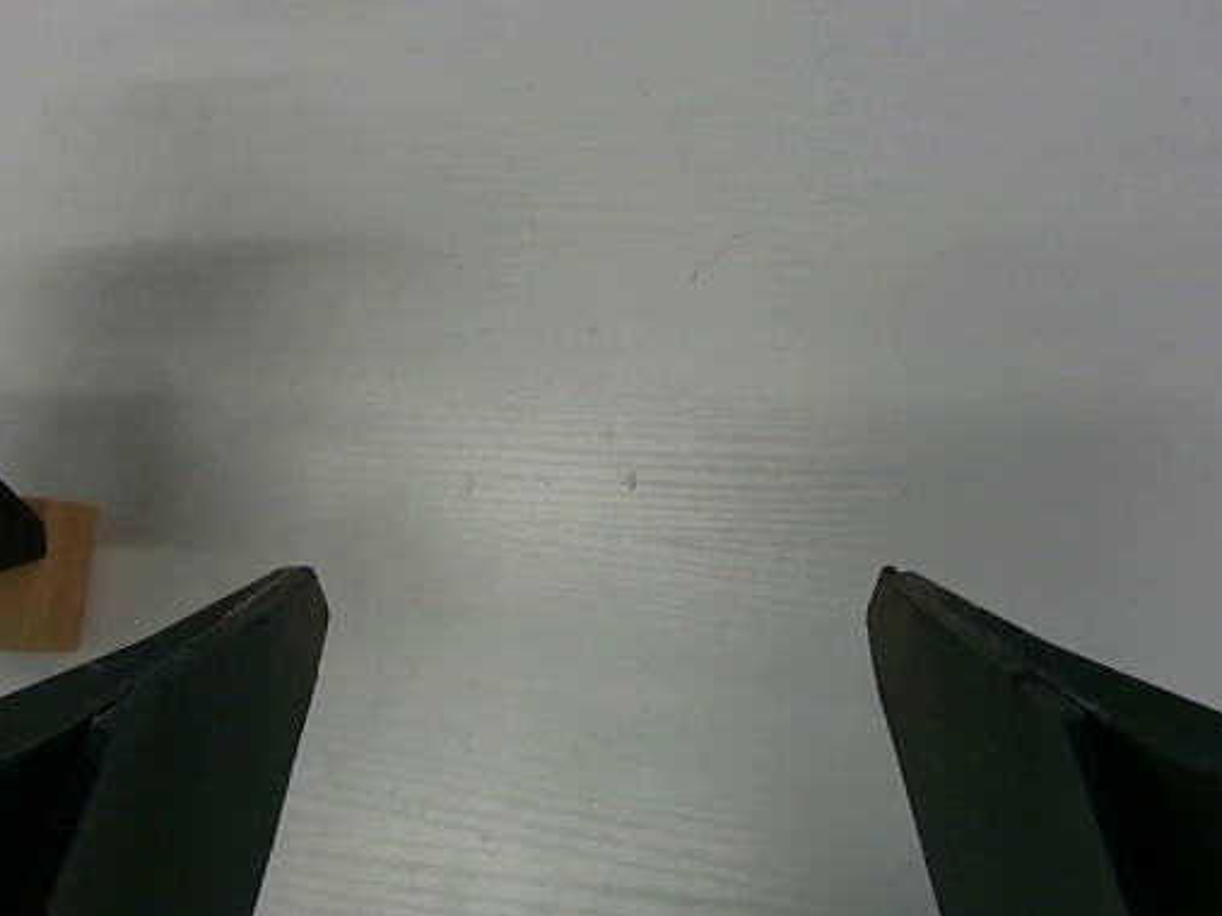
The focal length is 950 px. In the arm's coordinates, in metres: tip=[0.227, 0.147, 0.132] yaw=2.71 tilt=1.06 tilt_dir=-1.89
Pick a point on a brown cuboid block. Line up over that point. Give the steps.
Brown cuboid block: pixel (27, 608)
Going straight down, the gripper lands at: (693, 616)
Gap right in the image ≈ -0.220 m
Gap up in the image ≈ 0.005 m
Image right, in the arm's axes = (cos(yaw), sin(yaw)) = (cos(2.71), sin(2.71)) = (-0.908, 0.418)
Image up, in the arm's axes = (-sin(yaw), cos(yaw)) = (-0.418, -0.908)
Move = gap right * image right + gap up * image up = -0.220 * (-0.908, 0.418) + 0.005 * (-0.418, -0.908) = (0.198, -0.097) m
Target = tip + move = (0.227, 0.147) + (0.198, -0.097) = (0.425, 0.050) m
Length of the move = sqrt(0.198^2 + (-0.097)^2) = 0.220 m
Lined up already (within 0.02 m)? 0.220 >= 0.02, so no
